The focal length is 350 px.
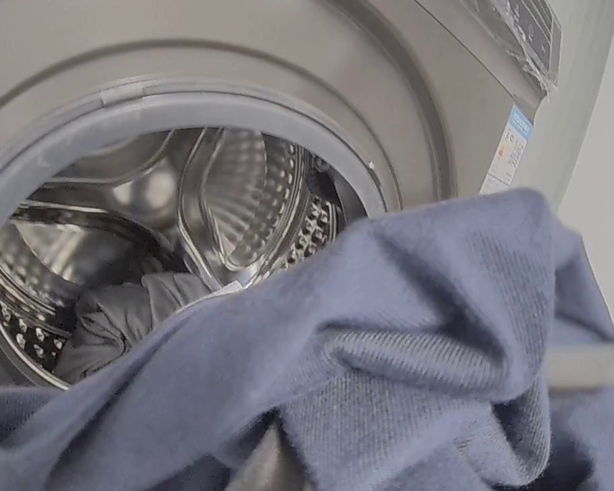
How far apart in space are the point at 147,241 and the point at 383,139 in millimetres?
370

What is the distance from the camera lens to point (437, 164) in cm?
27.0

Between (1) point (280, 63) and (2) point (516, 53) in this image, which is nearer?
(1) point (280, 63)

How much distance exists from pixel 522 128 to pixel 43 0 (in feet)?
1.307

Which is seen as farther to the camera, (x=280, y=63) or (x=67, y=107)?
(x=280, y=63)

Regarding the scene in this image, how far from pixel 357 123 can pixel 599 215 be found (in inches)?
94.13

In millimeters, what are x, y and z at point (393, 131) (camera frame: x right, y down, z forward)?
(61, -80, 235)

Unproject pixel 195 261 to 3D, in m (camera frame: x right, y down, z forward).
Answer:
(-0.167, 0.026, 0.522)

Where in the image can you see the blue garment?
[441,343]

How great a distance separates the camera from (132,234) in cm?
45.7

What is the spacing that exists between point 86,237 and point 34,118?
35.1 centimetres

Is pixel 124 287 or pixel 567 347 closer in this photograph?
pixel 567 347

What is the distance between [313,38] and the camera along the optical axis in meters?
0.173

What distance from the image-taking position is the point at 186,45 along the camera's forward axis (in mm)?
146

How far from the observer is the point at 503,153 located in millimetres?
312

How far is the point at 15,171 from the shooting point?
12.6 centimetres

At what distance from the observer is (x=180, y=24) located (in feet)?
0.457

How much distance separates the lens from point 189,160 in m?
0.440
